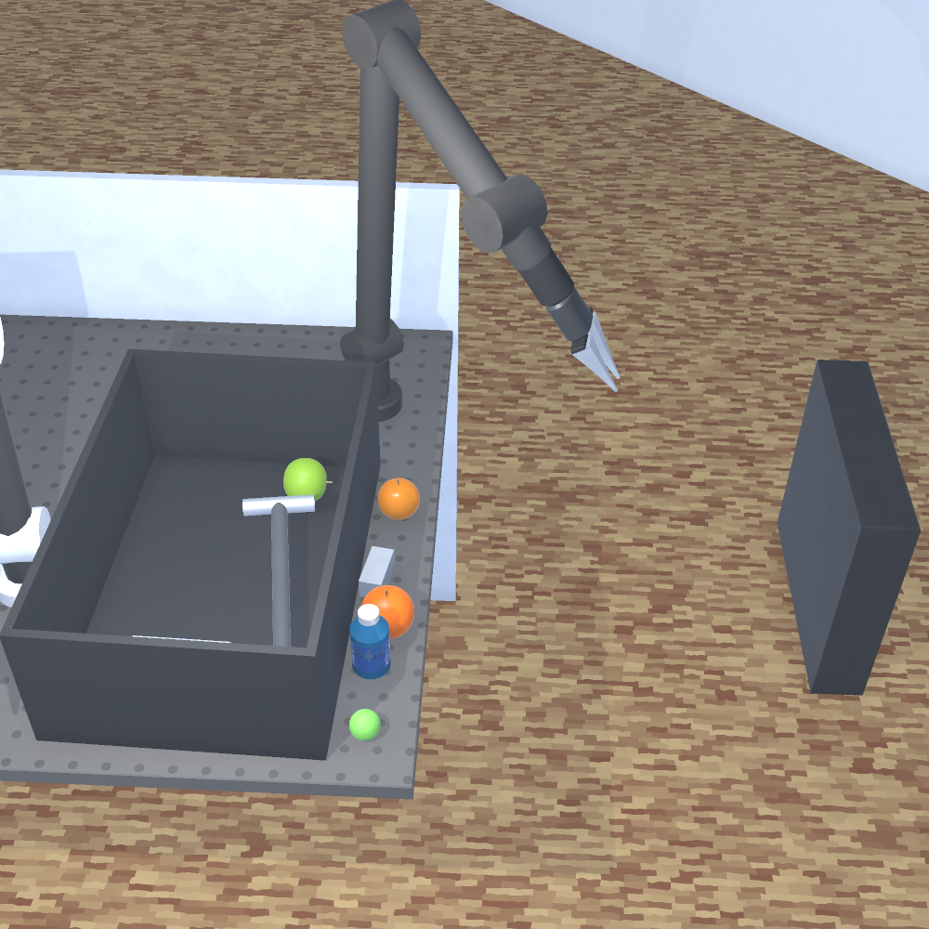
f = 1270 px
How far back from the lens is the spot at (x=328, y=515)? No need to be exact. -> ~207 centimetres
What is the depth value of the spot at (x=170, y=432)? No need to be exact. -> ~214 centimetres
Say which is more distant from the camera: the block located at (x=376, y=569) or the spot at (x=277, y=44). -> the spot at (x=277, y=44)
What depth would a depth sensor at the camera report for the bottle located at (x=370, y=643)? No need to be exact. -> ~177 centimetres
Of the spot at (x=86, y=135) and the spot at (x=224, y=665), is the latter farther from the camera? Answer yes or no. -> no
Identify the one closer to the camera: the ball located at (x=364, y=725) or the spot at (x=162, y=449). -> the ball located at (x=364, y=725)
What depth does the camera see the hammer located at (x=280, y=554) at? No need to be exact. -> ~190 centimetres
